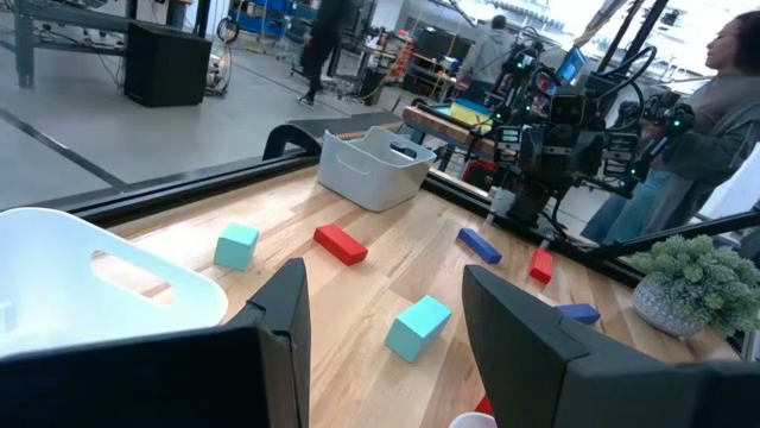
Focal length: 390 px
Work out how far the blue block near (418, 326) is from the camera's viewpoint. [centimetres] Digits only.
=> 32.5
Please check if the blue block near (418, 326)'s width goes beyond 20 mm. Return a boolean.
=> True
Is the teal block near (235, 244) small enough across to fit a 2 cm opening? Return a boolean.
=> False
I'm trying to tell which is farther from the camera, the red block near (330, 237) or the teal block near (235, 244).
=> red block
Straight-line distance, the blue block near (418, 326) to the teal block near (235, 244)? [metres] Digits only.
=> 0.176
